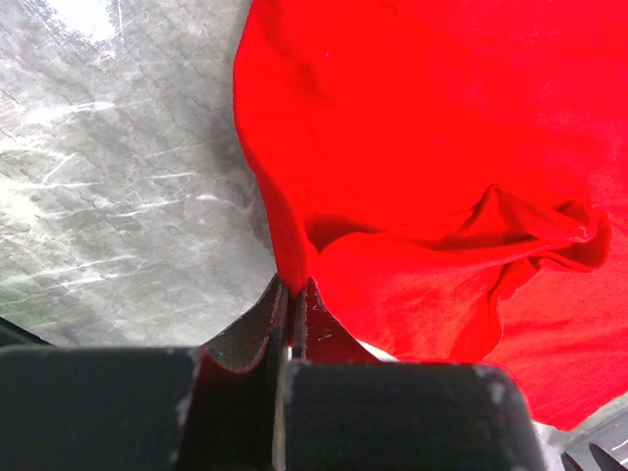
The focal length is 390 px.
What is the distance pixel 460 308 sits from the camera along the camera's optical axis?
25.0 cm

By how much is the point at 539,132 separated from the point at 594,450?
48.9 centimetres

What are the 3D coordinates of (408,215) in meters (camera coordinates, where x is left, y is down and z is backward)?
(-0.048, -0.011, -0.192)

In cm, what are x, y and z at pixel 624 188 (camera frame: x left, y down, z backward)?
(-18.5, -2.9, -22.5)

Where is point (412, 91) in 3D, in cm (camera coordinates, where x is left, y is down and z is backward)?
(-4.0, -5.8, -15.2)

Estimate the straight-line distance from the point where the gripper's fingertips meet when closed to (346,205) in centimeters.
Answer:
4.9

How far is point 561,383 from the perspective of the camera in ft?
1.279

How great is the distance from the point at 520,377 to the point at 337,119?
0.327m

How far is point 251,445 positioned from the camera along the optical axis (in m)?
0.063

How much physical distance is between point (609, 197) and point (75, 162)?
0.278 metres

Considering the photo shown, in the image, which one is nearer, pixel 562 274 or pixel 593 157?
pixel 593 157

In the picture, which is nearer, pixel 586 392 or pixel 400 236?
pixel 400 236

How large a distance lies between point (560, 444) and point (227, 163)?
2.079 feet

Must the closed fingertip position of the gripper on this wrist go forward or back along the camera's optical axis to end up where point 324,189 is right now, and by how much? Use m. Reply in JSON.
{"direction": "forward", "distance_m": 0.021}

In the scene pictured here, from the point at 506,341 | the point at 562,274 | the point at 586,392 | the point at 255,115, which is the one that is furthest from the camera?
the point at 586,392

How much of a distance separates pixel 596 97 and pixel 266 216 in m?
0.165

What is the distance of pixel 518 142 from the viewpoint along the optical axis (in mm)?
183

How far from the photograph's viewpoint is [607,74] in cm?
17.3

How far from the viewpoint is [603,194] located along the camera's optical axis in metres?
0.223

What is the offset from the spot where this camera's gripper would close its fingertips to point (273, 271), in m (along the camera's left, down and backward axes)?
(0.014, -0.001, -0.047)

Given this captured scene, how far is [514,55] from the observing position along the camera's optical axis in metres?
0.154

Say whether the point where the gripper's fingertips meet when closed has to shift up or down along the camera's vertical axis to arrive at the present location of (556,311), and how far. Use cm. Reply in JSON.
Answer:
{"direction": "down", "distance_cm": 4.0}

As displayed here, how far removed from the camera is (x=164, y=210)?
0.522ft

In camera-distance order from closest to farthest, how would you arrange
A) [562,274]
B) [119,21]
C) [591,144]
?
[119,21]
[591,144]
[562,274]

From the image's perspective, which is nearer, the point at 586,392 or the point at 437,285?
the point at 437,285

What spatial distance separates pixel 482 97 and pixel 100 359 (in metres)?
0.172

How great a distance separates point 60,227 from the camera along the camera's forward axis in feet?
0.496
